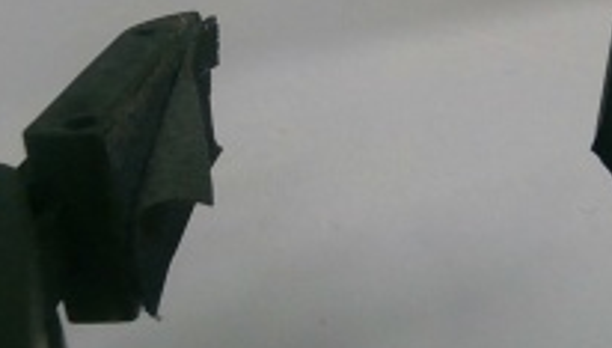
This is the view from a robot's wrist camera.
distance from camera to point (x=197, y=111)? Approximately 10.7 centimeters.
what is distance of point (x=182, y=132) to the camera Around 10.2 centimeters.
how far away is point (x=167, y=301) from the camera in this shot Depth: 14.9 centimeters.
Okay, how far behind point (x=93, y=153) does point (x=188, y=144) sit? About 2.6 centimeters further away.
Which object has the greater depth, point (x=331, y=260) or point (x=417, y=40)? Point (x=417, y=40) is farther.
Find the real distance, not the image one, between point (x=197, y=111) and point (x=182, y=132). I get 0.7 centimeters.
